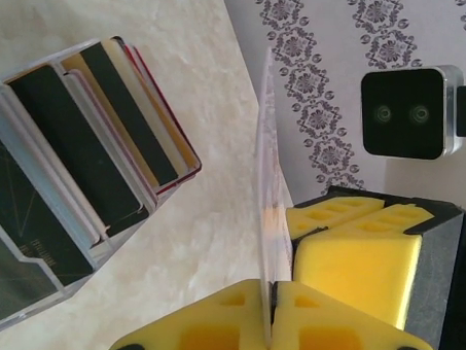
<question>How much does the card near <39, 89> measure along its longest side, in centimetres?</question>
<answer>9</answer>
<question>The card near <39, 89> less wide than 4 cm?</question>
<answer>Yes.</answer>
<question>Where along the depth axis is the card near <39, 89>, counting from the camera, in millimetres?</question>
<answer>192</answer>
